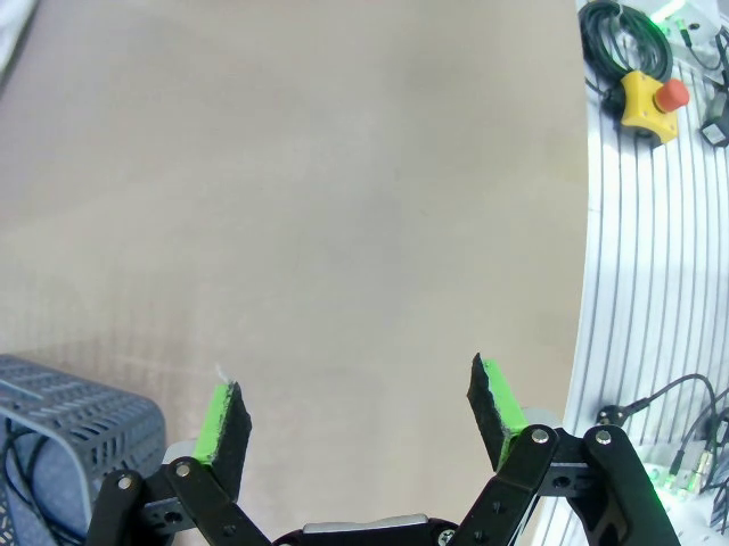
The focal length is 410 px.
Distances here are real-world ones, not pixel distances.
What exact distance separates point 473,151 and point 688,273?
1.327 feet

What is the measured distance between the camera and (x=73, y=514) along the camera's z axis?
10.59 inches

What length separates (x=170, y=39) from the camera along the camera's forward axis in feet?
0.961

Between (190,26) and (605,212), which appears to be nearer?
(190,26)

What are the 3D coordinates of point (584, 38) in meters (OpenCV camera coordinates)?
(0.297, -0.327, 0.437)

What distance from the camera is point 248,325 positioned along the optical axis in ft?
0.936

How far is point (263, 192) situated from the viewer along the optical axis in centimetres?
29.0

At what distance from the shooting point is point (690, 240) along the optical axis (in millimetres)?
450

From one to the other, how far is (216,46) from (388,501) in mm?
391

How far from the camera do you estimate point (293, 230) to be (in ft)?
0.949

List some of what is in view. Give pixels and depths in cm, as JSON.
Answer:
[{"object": "bare table", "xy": [320, 205], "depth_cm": 29.1}]

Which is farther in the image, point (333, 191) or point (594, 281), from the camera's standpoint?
point (594, 281)

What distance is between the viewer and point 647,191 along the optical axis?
1.478 ft

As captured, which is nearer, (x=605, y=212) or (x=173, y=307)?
(x=173, y=307)

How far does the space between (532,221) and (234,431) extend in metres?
0.262

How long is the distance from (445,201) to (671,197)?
39.9cm

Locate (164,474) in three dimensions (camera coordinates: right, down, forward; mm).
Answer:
(-50, 49, 86)

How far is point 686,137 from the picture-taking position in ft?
1.500
